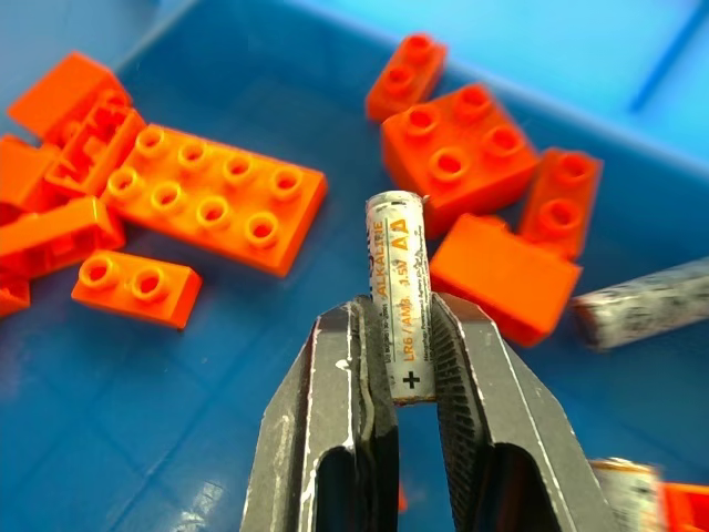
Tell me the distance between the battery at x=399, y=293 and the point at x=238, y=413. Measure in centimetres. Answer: about 5.4 centimetres
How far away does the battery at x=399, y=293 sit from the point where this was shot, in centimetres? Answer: about 9.2 centimetres
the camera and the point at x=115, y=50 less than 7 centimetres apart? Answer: no
